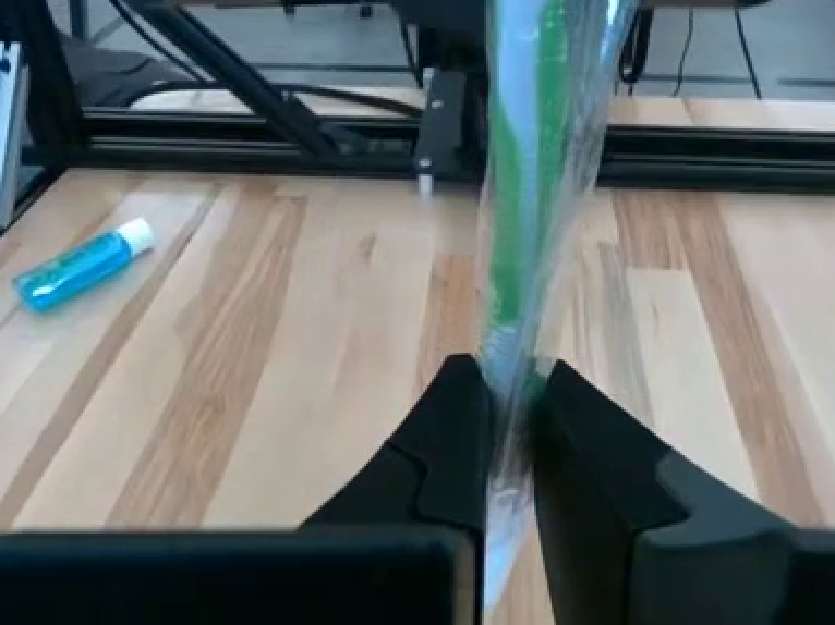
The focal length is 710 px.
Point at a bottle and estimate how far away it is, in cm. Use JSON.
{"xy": [94, 262], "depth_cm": 46.5}
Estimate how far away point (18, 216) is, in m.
0.54
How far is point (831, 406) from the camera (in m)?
0.39
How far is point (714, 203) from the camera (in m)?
0.55
